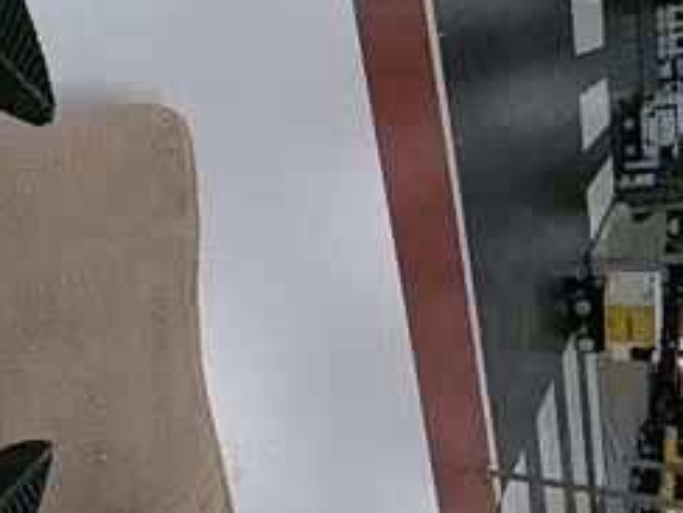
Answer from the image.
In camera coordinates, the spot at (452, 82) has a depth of 326.7 centimetres.
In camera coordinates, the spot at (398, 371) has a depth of 63.8 centimetres.
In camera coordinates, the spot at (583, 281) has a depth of 580.9 centimetres.
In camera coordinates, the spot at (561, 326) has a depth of 526.9 centimetres.
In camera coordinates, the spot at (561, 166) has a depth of 544.3 centimetres.
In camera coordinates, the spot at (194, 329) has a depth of 38.7 centimetres.
